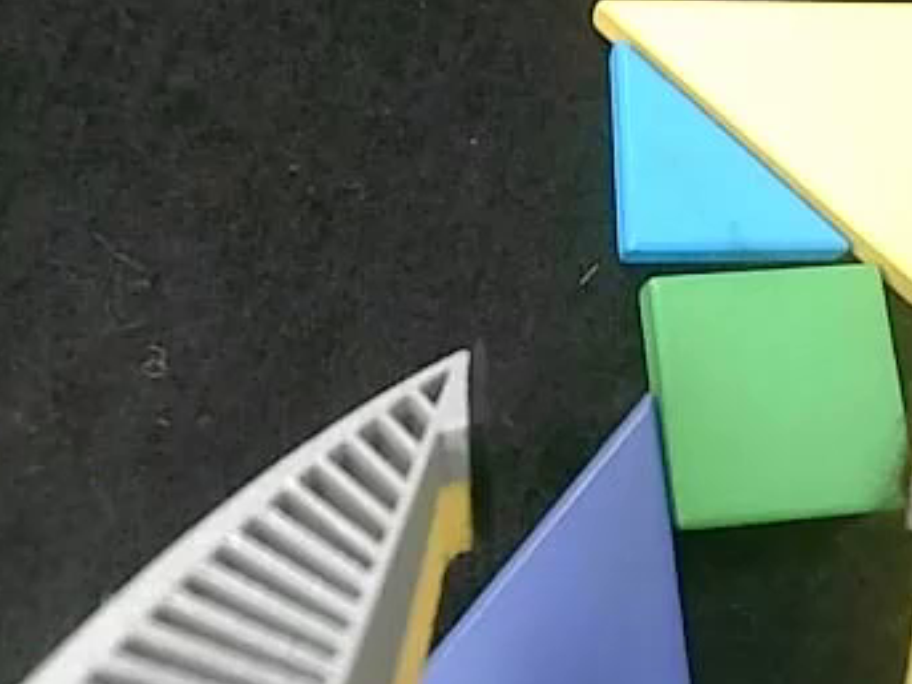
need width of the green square A gripper closing on the green square needs an opening of about 36 mm.
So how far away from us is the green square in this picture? The z-distance from the camera to the green square is 171 mm.
